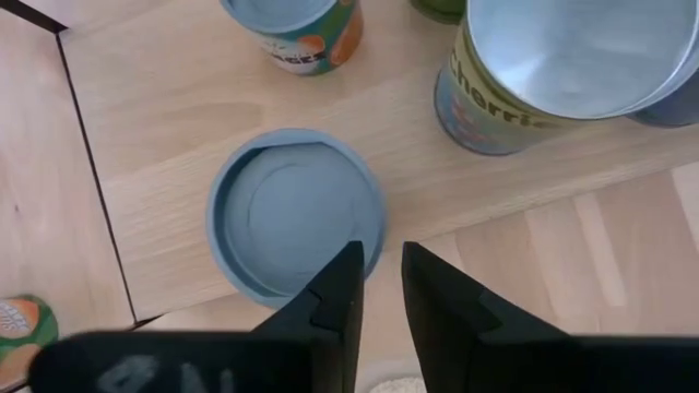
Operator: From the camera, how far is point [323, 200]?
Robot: 5.0 in
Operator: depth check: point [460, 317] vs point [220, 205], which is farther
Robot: point [220, 205]
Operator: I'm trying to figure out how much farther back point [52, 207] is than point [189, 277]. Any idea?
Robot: 2.5 in
